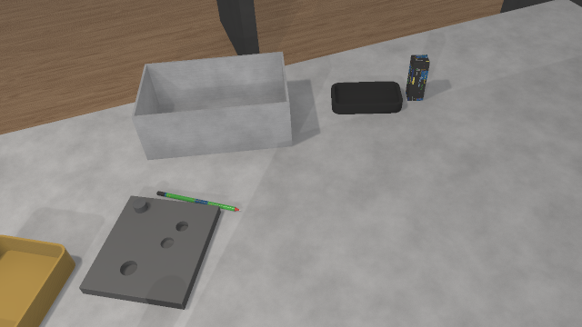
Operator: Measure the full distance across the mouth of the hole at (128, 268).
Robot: 2.4 centimeters
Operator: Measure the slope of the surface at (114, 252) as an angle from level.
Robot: 0°
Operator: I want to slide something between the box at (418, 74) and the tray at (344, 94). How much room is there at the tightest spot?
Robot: 1.4 centimeters
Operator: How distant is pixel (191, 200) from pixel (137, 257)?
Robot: 12.5 centimeters
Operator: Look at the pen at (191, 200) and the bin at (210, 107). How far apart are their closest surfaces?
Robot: 8.1 centimeters
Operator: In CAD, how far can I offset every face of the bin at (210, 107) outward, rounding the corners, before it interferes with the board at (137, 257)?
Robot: 9.5 centimeters
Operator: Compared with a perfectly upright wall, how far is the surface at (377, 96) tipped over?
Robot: 90°
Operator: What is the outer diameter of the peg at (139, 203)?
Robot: 2.0 centimeters
